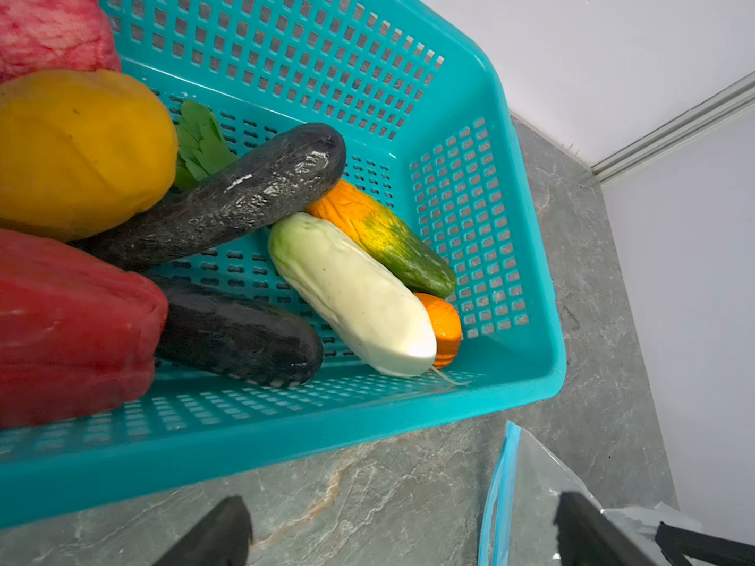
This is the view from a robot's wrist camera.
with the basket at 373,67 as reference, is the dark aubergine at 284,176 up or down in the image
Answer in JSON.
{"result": "down"}
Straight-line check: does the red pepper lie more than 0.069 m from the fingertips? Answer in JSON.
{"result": true}
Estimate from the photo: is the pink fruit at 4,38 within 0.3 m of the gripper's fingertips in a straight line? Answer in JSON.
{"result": true}
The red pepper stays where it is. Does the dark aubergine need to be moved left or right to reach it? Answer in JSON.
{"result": "left"}
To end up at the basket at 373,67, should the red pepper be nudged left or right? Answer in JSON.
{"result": "right"}
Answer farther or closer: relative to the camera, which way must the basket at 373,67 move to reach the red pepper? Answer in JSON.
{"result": "closer"}
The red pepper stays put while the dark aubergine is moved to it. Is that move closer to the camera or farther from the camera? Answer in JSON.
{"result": "closer"}
